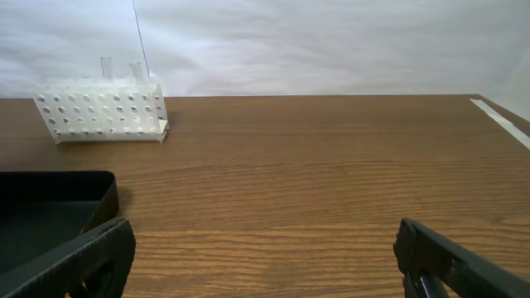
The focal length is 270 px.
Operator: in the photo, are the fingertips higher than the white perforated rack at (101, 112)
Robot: No.
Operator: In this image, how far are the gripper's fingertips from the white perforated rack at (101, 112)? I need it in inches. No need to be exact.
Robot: Close to 17 in.
